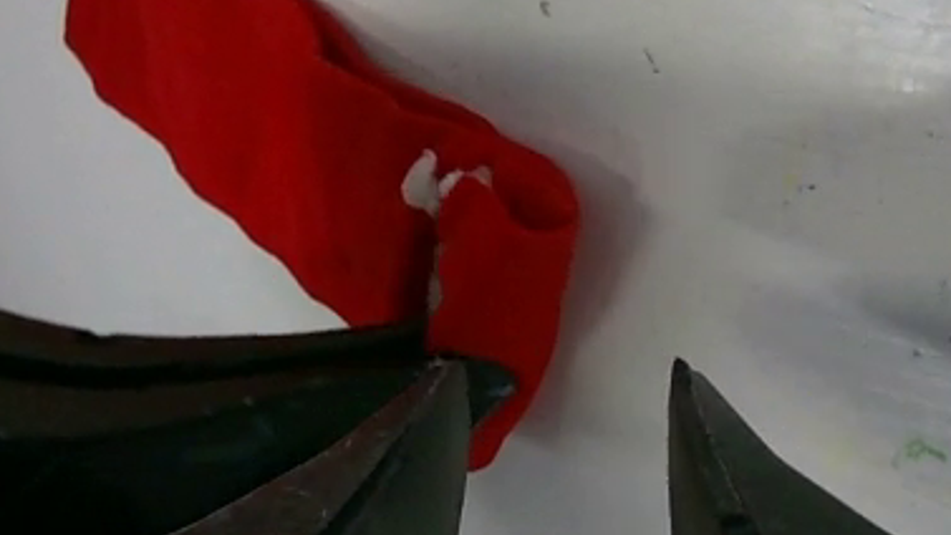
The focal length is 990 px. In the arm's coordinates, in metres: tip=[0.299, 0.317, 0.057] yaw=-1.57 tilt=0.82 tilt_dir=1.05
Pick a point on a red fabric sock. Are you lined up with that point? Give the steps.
Red fabric sock: at (203, 46)
Spot straight below the gripper: (741, 286)
Error right in the picture: about -0.162 m
Error up in the picture: about 0.015 m
Picture right, in the arm's axes = (cos(yaw), sin(yaw)) = (cos(-1.57), sin(-1.57)) = (0.001, -1.000)
Picture up, in the arm's axes = (-sin(yaw), cos(yaw)) = (1.000, 0.001)
Move = error right * picture right + error up * picture up = -0.162 * (0.001, -1.000) + 0.015 * (1.000, 0.001) = (0.015, 0.162) m
Goal = tip + move = (0.299, 0.317) + (0.015, 0.162) = (0.314, 0.479) m
Length of the move = sqrt(0.015^2 + 0.162^2) = 0.163 m
Lined up (within 0.02 m)? 0.163 >= 0.02, so no
